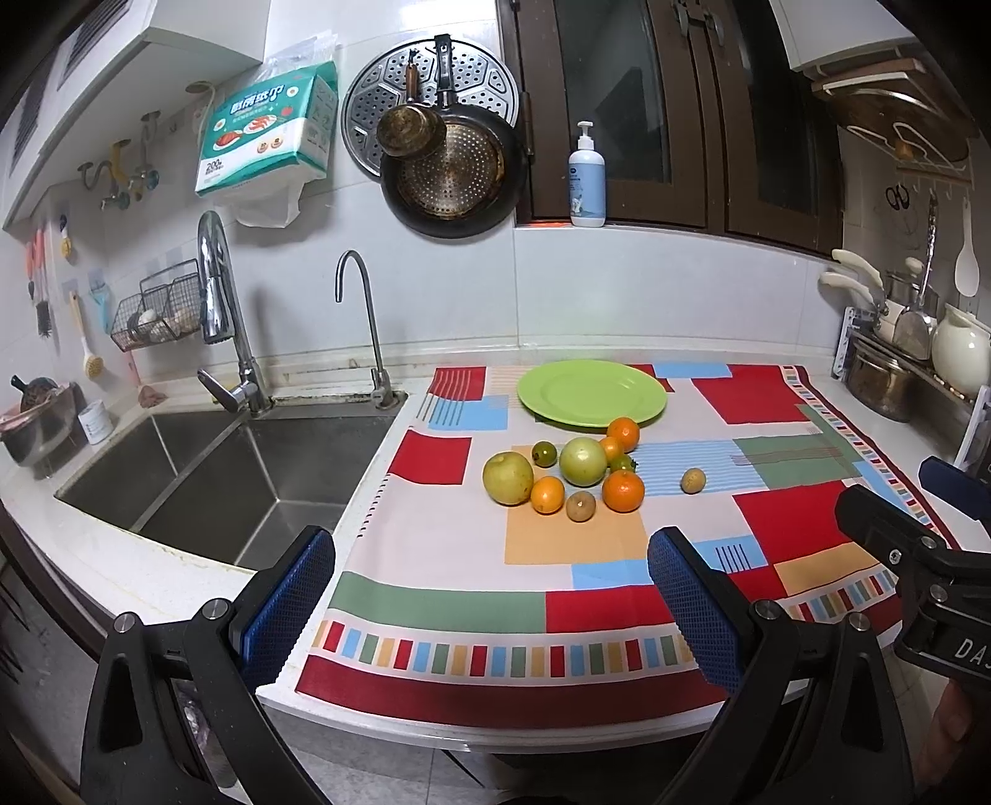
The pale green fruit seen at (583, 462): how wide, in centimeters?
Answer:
5.1 centimeters.
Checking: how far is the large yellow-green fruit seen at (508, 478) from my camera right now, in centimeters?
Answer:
34.8 centimeters.
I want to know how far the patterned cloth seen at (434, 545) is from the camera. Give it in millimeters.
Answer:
324 millimeters.
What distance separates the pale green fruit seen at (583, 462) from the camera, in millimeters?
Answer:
363 millimeters.
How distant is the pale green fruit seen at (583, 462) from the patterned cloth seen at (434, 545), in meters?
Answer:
0.162 meters.
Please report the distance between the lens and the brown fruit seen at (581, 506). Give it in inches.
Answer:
13.0 inches.
